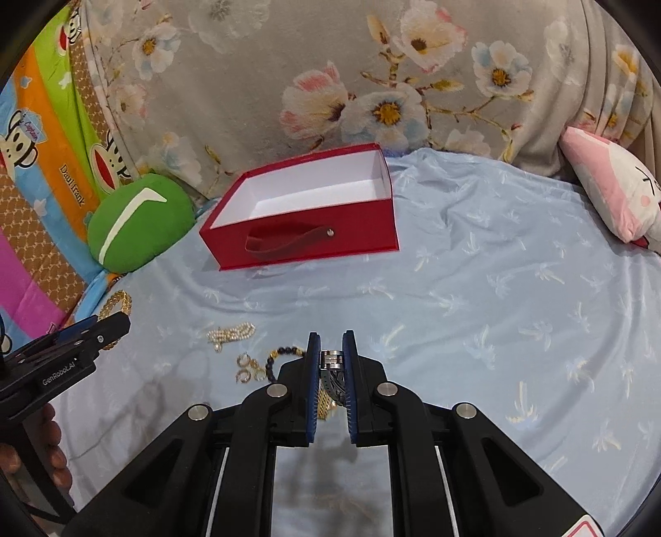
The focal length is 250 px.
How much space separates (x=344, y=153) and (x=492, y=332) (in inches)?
18.03

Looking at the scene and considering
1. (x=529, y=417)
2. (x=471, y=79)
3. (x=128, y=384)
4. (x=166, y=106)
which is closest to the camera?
(x=529, y=417)

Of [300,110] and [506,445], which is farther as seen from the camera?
[300,110]

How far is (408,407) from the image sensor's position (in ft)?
0.22

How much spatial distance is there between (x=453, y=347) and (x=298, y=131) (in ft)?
1.92

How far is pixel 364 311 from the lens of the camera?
1.013 feet

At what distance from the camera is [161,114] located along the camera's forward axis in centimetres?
47.5

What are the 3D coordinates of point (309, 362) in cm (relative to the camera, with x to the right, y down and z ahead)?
(-0.9, 3.3, 9.7)

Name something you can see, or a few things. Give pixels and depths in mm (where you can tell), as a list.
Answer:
- dark bead bracelet (285, 351)
- pink plush pillow (612, 190)
- pearl bracelet (231, 333)
- silver watch (331, 360): 114 mm

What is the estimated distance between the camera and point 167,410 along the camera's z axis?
0.788ft

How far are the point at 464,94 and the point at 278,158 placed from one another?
0.51m

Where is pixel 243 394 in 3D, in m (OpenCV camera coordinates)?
(-0.098, 0.129, 0.251)

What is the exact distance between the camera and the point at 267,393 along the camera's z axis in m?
0.07

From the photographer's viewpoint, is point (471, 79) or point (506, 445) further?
point (471, 79)

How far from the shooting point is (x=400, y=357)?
0.25 meters

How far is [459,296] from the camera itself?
0.29m

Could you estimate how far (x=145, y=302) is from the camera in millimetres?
433

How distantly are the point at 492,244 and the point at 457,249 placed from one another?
6.4cm
